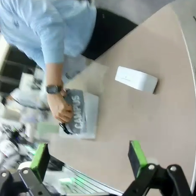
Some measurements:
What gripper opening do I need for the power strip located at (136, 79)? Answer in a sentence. A grasp on the power strip located at (136, 79) requires a jaw opening of about 48 mm.
